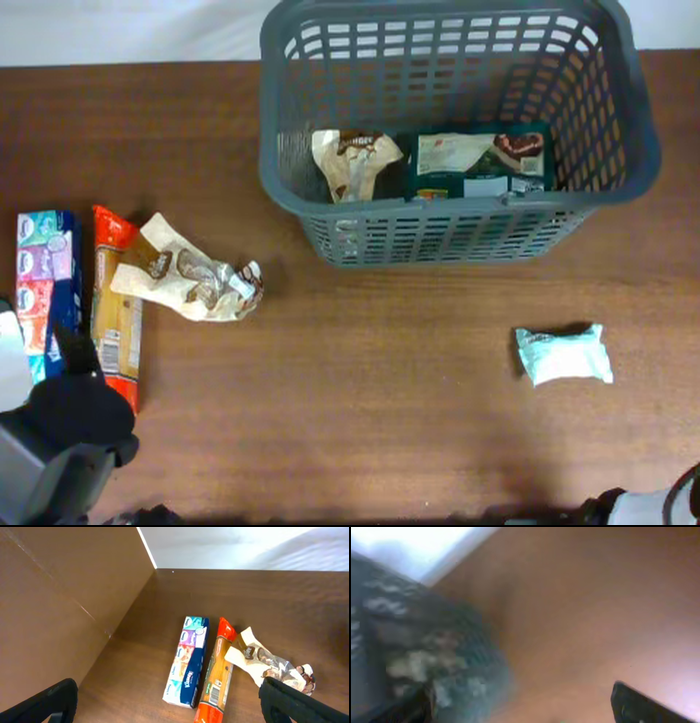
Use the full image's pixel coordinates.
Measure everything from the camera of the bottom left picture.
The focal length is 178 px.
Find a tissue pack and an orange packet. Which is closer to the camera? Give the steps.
Tissue pack: at (188, 660), depth: about 48.8 cm
Orange packet: at (217, 671), depth: about 44.4 cm
Depths: 44.4 < 48.8
Closer: orange packet
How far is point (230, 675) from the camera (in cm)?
46.3
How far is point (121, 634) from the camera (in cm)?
69.8
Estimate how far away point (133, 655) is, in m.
0.619
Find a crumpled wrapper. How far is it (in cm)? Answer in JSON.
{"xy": [267, 660], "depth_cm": 43.8}
